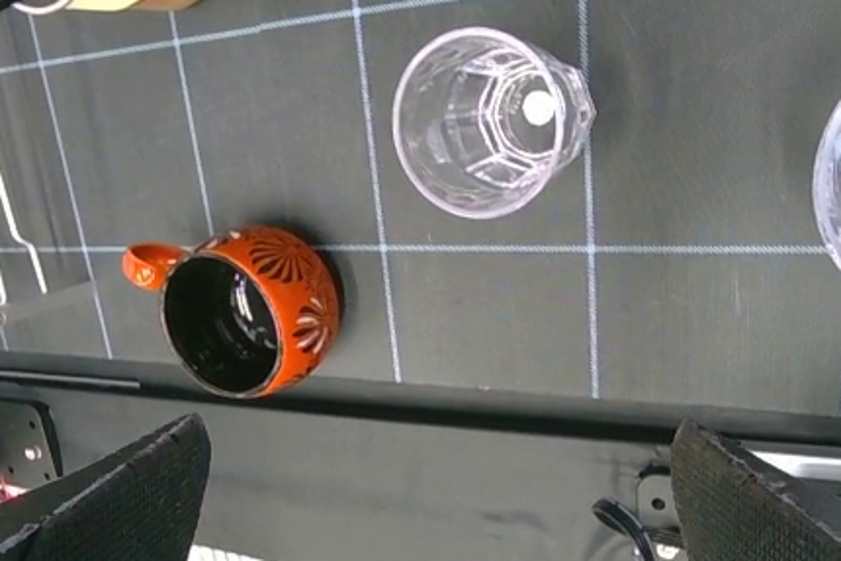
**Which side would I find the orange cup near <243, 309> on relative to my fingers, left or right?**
Left.

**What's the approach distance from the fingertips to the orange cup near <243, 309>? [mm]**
188 mm.

